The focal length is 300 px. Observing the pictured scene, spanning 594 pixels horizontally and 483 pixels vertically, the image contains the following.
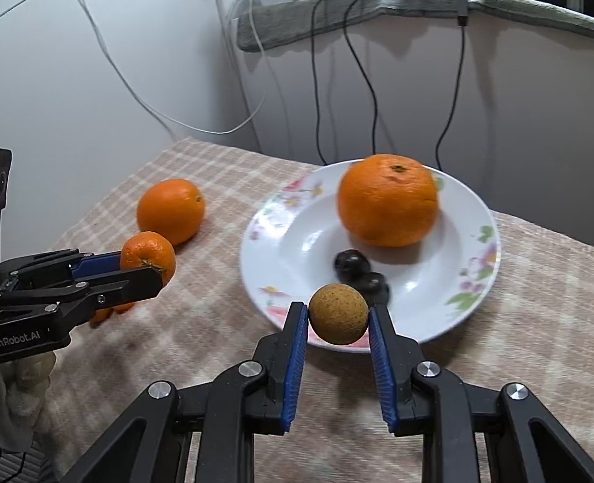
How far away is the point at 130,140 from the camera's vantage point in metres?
0.44

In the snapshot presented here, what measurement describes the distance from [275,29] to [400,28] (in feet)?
0.72

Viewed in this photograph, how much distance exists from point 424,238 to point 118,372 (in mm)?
261

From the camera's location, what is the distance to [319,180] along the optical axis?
0.836ft

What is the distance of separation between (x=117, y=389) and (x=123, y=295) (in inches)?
4.04

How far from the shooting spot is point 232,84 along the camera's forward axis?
55.8 cm

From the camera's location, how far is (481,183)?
0.38 meters

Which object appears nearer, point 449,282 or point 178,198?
point 449,282

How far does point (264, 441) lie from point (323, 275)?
0.393ft

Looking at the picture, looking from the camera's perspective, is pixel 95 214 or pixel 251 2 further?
pixel 251 2

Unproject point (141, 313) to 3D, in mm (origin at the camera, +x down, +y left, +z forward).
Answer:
(61, 137, 230)

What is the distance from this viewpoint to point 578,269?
6.03 inches

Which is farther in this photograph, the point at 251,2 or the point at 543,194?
the point at 251,2

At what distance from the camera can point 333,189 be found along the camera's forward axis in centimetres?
25.2

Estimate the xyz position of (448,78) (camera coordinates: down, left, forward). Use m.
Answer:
(-0.215, -0.192, 0.311)

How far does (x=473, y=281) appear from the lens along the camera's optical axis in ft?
0.49

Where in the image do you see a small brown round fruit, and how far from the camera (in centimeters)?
(338, 314), 11.2 centimeters

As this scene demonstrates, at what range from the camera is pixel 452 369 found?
0.470 ft
